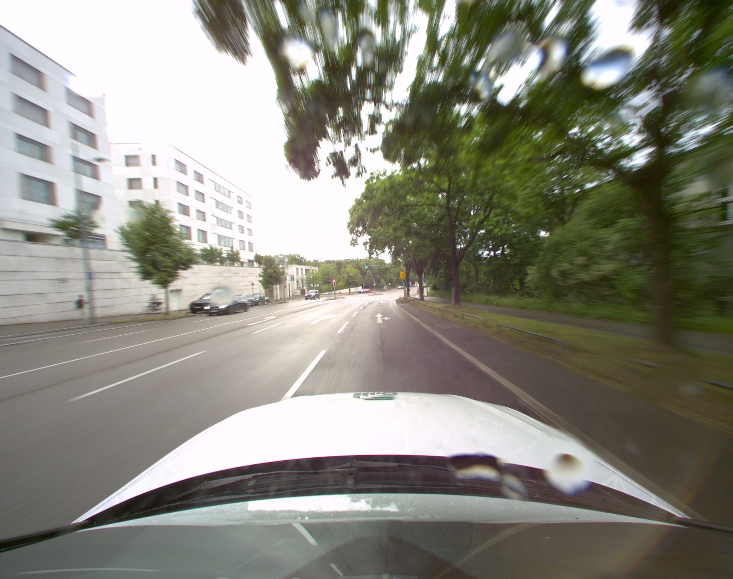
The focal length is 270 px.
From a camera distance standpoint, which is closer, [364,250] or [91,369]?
[91,369]

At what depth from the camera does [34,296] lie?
57.3 feet

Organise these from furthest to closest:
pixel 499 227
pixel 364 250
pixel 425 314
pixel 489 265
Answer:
pixel 364 250 → pixel 489 265 → pixel 499 227 → pixel 425 314

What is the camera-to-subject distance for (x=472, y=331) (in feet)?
30.0

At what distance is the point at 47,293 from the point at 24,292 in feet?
3.81

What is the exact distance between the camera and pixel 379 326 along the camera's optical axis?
11413mm

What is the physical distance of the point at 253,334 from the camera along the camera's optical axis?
1004cm

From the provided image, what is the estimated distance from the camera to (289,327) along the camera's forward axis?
1179cm

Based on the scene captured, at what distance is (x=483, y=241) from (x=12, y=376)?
2995cm

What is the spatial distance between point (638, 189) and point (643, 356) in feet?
9.08

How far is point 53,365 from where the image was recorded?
21.8ft

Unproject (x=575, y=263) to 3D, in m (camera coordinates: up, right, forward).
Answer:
(1.09, 9.32, 12.57)

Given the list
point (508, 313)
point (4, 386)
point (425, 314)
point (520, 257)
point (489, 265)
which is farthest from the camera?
point (489, 265)

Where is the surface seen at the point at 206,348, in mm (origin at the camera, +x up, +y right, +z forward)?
(-1687, -4660, 7720)

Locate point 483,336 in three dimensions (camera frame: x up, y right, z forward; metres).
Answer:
(-1.44, 3.35, 8.24)

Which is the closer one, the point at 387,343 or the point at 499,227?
the point at 387,343

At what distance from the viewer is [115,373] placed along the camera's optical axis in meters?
5.56

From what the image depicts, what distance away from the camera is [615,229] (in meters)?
14.1

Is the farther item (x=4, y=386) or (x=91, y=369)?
(x=91, y=369)

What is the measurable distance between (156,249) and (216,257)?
21.1 meters

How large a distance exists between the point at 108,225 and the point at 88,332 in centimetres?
2016

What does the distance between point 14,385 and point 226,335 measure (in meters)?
5.50

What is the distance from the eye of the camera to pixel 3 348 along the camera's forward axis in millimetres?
9920
